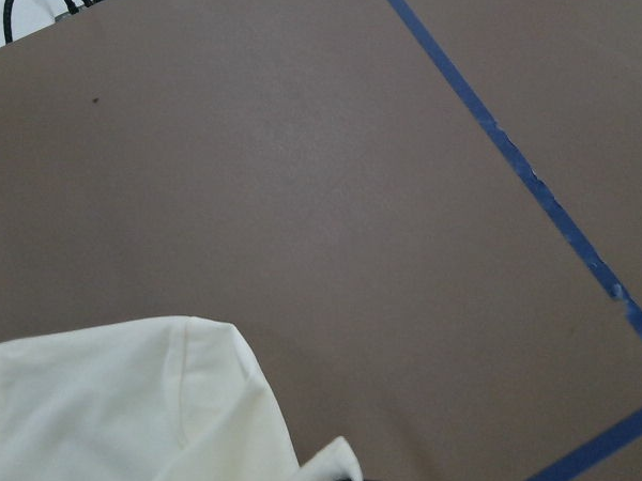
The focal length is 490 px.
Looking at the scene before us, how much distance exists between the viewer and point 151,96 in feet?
1.079

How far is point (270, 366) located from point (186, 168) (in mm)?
134

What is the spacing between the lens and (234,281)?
0.926 feet

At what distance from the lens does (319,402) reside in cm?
25.7

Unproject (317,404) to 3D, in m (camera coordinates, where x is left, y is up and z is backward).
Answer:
(0.002, -0.085, -0.257)

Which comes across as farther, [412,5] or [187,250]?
[412,5]

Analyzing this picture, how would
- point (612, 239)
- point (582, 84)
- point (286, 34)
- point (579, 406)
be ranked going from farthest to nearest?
point (286, 34) → point (582, 84) → point (612, 239) → point (579, 406)

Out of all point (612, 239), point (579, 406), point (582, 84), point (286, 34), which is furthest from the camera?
point (286, 34)

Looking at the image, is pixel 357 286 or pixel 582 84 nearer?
pixel 357 286

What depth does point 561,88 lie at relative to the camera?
315 millimetres

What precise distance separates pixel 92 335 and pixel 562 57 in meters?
0.336

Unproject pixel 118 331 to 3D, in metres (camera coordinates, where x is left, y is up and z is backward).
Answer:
(0.113, -0.051, -0.275)

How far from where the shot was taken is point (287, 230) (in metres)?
0.291

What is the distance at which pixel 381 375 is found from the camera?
26.0 centimetres

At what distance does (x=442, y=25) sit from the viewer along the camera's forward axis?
337mm

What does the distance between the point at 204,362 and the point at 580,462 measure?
196mm

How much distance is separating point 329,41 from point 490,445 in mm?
266

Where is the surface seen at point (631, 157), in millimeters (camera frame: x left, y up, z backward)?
(-185, 49, -296)

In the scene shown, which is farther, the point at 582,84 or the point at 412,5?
the point at 412,5

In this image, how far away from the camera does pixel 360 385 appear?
0.259 m

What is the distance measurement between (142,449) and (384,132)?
22.7 cm

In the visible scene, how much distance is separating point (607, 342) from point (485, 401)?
2.85 inches

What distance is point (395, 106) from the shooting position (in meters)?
0.317
